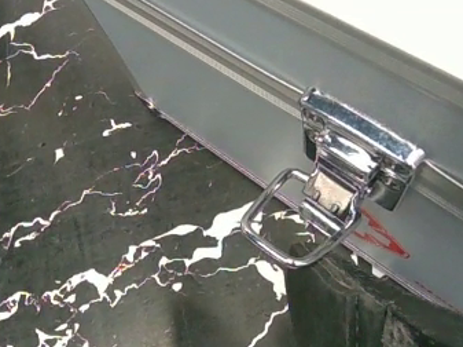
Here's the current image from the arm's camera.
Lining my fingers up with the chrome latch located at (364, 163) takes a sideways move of 5.3 centimetres right.
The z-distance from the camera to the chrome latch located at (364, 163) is 11.6 centimetres.
